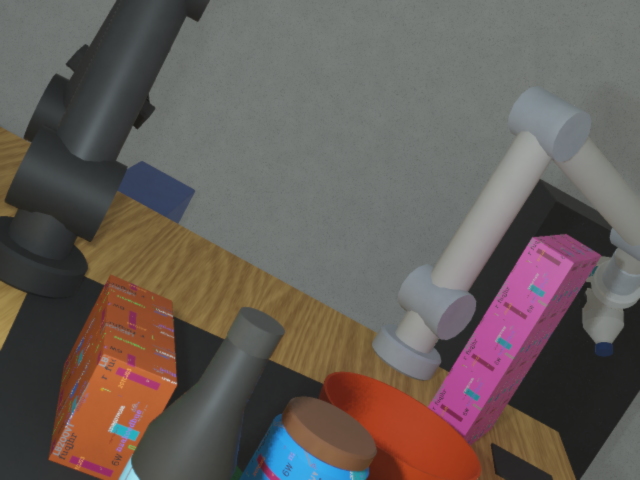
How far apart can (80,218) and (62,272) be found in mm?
60

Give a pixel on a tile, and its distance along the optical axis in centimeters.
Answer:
(515, 466), 130.3 centimeters

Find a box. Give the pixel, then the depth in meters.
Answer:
[114,380], 0.779 meters

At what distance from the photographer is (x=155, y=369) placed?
0.792m

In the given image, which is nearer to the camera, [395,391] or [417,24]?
[395,391]

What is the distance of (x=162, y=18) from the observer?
41.79 inches

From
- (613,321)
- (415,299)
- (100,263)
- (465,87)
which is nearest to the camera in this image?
(100,263)

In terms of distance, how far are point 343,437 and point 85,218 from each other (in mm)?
406

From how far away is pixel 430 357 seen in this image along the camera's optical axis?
1.431 metres

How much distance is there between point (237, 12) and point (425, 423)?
344.9 centimetres

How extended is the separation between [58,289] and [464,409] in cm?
48.1

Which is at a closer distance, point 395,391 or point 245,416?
point 245,416

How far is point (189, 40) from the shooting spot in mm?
4397

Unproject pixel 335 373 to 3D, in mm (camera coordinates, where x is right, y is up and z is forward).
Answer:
(16, -139, 1066)

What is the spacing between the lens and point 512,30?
404.2cm

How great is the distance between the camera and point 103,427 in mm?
791

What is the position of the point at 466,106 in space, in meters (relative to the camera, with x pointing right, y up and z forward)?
(0.588, 0.536, 4.121)

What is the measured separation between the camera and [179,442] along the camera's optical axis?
1.972ft

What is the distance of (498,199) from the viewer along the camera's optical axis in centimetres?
138.1
